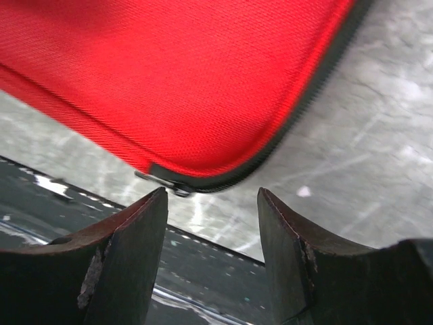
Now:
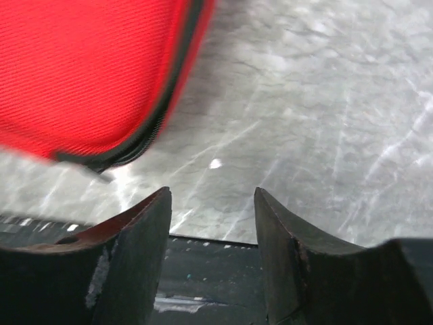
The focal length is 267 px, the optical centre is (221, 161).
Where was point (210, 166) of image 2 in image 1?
[298, 193]
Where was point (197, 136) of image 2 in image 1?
[291, 158]
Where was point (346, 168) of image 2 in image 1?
out of view
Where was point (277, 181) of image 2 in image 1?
[371, 227]
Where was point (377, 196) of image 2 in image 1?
out of view
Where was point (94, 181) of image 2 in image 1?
hidden
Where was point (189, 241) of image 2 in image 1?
[255, 264]
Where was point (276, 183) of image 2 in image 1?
[370, 228]
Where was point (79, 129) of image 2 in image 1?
[185, 147]
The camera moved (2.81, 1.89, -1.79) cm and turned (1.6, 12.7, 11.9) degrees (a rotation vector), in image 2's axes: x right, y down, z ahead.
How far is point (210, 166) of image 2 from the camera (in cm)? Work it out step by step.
Match in image 1: (298, 193)
Lens distortion: small
With the camera's turn undone = (298, 193) rotated by (-1.6, -12.7, -11.9) degrees = (243, 189)
Disparity in x = 243 - 210 = 33 px
Pixels from centre = 243 - 221 = 22 px
Depth = (focal length · move right - pixels from centre · move ahead) / disparity = (267 · 2.81 - 22 · (-1.79)) / 33 = (750.27 - (-39.38)) / 33 = 789.65 / 33 = 23.9 cm
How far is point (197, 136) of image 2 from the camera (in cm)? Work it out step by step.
Match in image 1: (291, 158)
Lens distortion: small
With the camera's turn undone = (291, 158) rotated by (-1.6, -12.7, -11.9) degrees = (229, 158)
Disparity in x = 229 - 197 = 32 px
Pixels from centre = 229 - 221 = 8 px
Depth = (focal length · move right - pixels from centre · move ahead) / disparity = (267 · 2.81 - 8 · (-1.79)) / 32 = (750.27 - (-14.32)) / 32 = 764.59 / 32 = 23.9 cm
